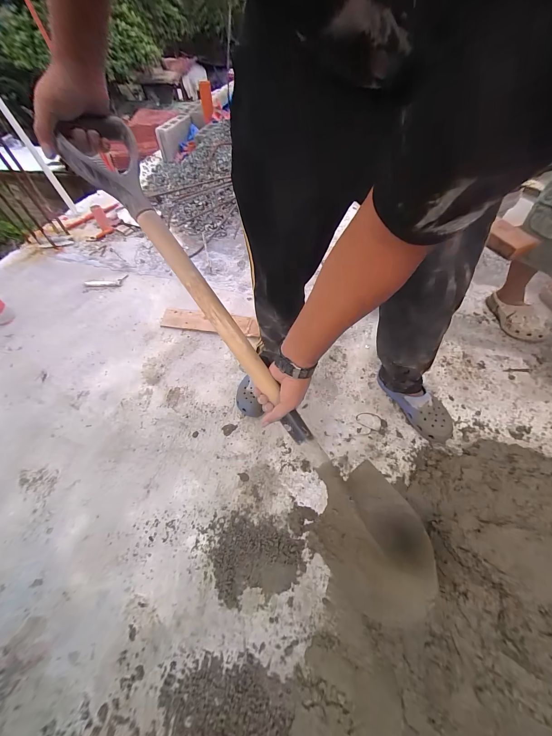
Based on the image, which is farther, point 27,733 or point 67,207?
point 67,207

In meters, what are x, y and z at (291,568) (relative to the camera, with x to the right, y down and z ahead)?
(0.039, 0.506, 0.669)

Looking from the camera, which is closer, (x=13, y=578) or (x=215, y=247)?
(x=13, y=578)

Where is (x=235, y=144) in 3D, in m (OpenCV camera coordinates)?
(-0.068, -0.372, 0.442)

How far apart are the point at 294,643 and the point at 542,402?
102.9 cm

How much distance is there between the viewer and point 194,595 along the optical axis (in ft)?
2.100

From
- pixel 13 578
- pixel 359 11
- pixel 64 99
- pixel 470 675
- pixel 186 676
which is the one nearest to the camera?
pixel 359 11

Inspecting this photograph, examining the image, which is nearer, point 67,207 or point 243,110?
point 243,110

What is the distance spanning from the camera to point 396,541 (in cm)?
54.4

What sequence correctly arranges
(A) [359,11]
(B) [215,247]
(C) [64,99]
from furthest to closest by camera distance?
1. (B) [215,247]
2. (C) [64,99]
3. (A) [359,11]

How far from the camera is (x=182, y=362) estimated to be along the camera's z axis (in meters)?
1.016

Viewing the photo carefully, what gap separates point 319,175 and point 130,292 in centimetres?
102.1

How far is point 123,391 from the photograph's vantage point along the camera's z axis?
0.936 meters

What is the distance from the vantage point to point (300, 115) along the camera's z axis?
16.59 inches

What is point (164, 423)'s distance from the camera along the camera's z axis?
2.899 ft

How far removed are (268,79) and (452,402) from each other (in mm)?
961

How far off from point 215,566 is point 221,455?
27.8 cm

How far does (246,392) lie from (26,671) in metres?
0.783

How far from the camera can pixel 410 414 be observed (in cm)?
84.8

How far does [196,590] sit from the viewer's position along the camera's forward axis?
64.6cm

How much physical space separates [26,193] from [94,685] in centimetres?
178.3

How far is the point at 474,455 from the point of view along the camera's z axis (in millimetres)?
765

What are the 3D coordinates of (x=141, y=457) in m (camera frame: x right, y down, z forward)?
(-0.420, 0.280, 0.827)
